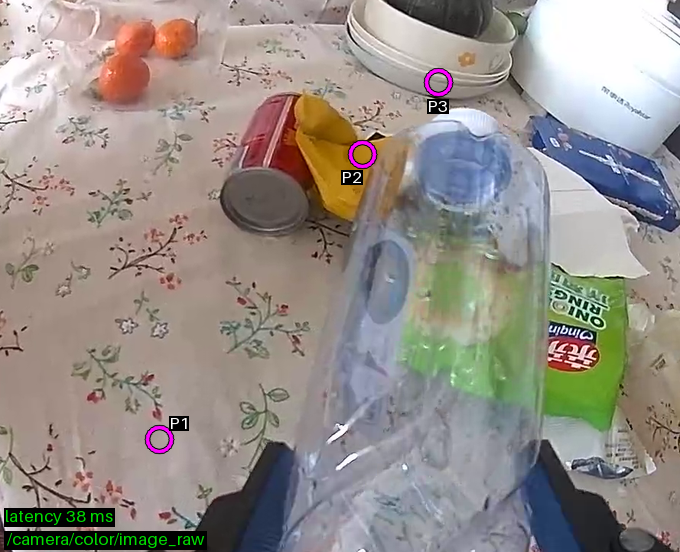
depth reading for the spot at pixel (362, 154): 11 inches.
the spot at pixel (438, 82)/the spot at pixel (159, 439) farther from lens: The spot at pixel (438, 82).
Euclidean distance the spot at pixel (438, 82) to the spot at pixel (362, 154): 7 inches.
